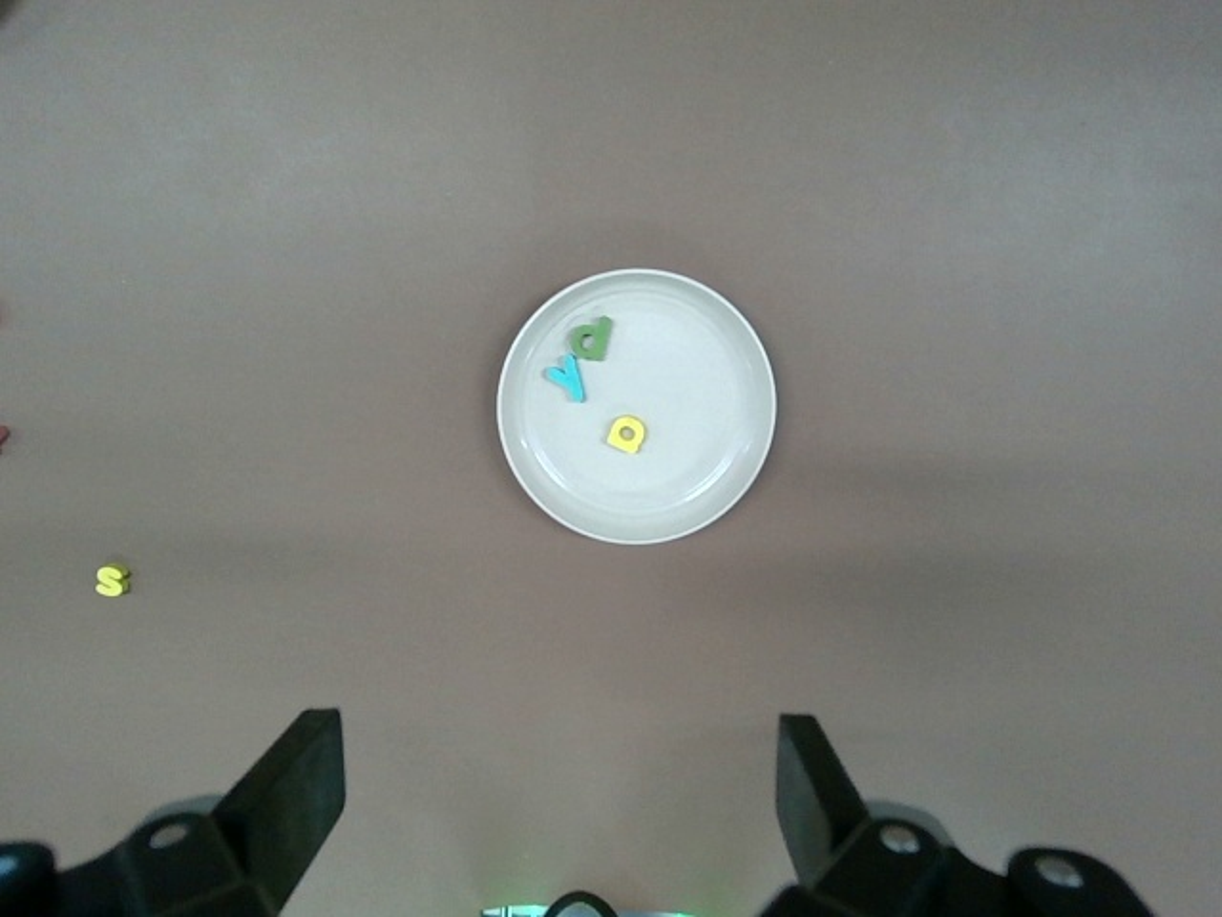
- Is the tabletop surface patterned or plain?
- The tabletop surface is plain, with no printed pattern.
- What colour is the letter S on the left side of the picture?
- The letter S is yellow.
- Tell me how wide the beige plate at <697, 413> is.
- Something like 0.199 m.
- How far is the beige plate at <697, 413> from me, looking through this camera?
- 0.547 m from the camera.
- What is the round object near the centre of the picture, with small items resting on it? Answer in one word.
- Plate
